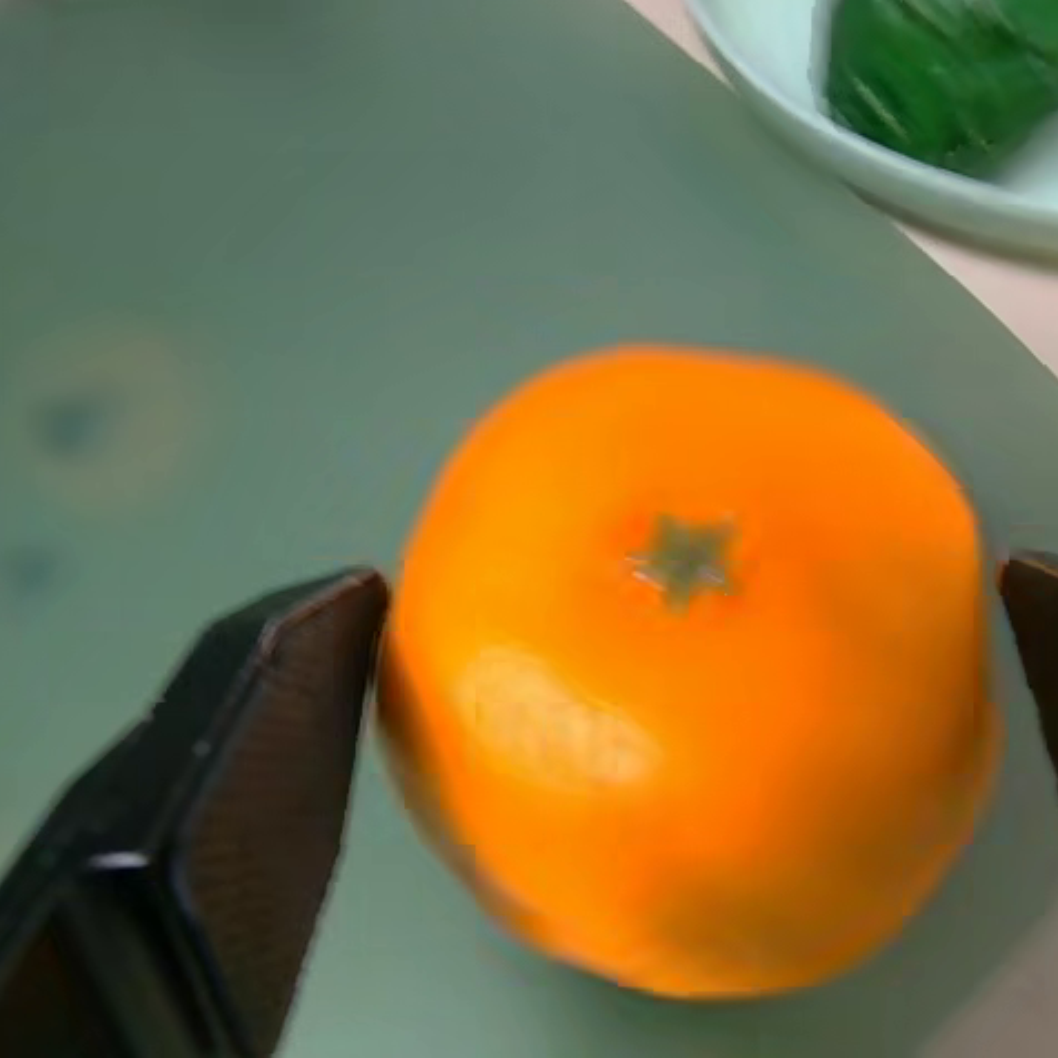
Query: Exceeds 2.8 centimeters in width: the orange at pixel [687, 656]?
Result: Yes
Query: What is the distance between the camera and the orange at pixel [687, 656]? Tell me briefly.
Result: The orange at pixel [687, 656] is at a depth of 0.080 meters.
